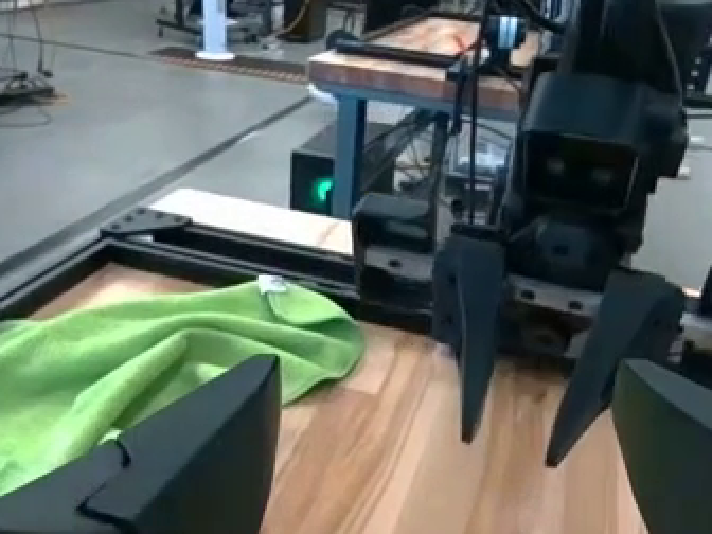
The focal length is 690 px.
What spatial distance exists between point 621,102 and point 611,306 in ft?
0.300

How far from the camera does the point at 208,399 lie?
0.288ft

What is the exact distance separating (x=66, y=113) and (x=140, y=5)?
2.775m

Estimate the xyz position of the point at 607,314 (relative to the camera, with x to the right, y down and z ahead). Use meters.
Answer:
(0.103, 0.020, 0.276)

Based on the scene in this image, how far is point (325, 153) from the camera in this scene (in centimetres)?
194.3

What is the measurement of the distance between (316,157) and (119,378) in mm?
1555

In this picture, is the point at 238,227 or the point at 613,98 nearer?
the point at 613,98

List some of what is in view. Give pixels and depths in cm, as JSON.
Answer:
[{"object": "crumpled lime green microfiber towel", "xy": [109, 384], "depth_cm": 41.7}]

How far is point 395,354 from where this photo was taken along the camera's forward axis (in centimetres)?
52.5

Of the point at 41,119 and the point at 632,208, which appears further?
the point at 41,119

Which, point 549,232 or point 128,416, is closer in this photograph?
point 549,232

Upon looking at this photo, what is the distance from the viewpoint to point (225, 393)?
0.091 metres

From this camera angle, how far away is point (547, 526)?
0.381 metres

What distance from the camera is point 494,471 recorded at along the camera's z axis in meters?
0.419

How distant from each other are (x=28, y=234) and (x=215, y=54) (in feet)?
9.569

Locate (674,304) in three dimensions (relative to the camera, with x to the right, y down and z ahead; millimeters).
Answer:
(126, 15, 264)

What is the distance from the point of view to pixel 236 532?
85 millimetres

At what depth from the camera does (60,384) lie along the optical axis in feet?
1.467
